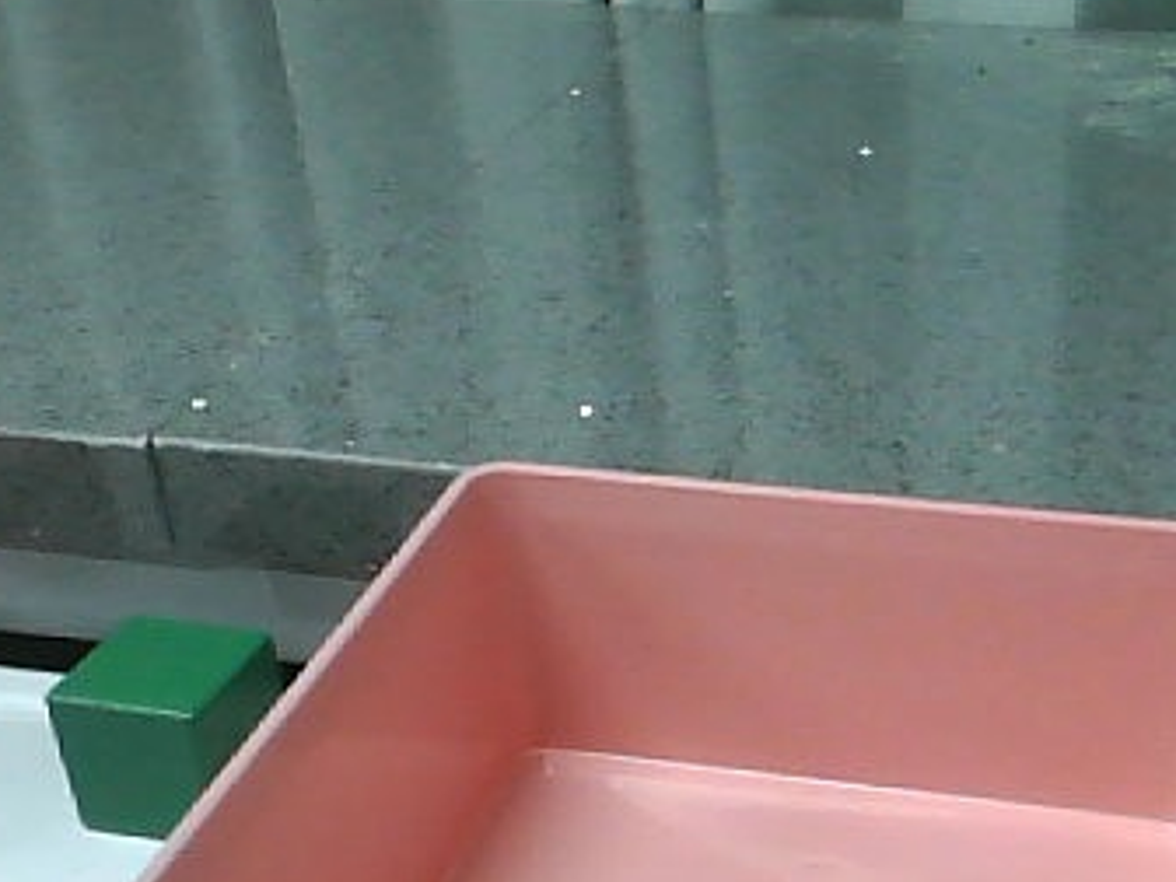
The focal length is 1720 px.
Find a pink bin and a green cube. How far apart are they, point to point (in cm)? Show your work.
Pink bin: at (656, 764), depth ≈ 55.7 cm
Green cube: at (166, 694), depth ≈ 51.0 cm
Offset in the image plane ≈ 14.3 cm
Depth offset = 55.7 - 51.0 = 4.7 cm
Total distance = sqrt(offset in the image plane^2 + depth offset^2) = sqrt(14.3^2 + 4.7^2) = 15.1 cm
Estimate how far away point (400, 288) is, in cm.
65.9
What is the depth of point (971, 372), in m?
0.607
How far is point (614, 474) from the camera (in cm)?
51.0
